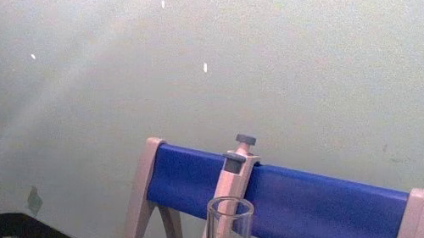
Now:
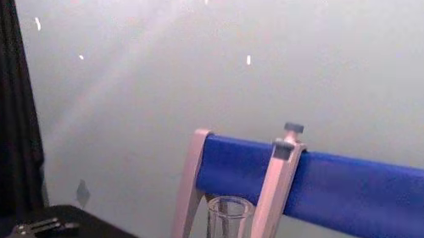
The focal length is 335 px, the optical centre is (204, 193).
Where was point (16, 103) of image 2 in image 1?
out of view
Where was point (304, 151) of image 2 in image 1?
[257, 163]
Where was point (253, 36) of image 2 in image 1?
[210, 43]
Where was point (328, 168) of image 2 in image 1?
[279, 182]
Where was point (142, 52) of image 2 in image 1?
[97, 54]
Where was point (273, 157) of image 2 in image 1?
[224, 169]
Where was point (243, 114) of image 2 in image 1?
[199, 123]
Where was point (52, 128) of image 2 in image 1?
[1, 130]
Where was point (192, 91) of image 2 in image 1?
[147, 97]
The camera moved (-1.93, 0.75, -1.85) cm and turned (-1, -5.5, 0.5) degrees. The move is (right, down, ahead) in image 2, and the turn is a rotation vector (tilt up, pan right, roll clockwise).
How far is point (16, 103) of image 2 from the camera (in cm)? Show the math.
Same point in image 1: out of view, so can't triangulate
Depth ≈ 88.5 cm
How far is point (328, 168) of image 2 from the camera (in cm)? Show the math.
Same point in image 1: (279, 182)
Lens distortion: small
Corrected for the turn = (279, 182) rotated by (1, 5.5, -0.5) degrees = (314, 175)
Parallax in x = 314 - 328 = -14 px
Pixels from centre = 314 - 204 = 110 px
Depth = (focal length * move right - pixels from centre * move ahead) / parallax = (335 * (-1.93) - 110 * (-1.85)) / (-14) = (-646.55 - (-203.5)) / (-14) = -443.05 / (-14) = 31.6 cm
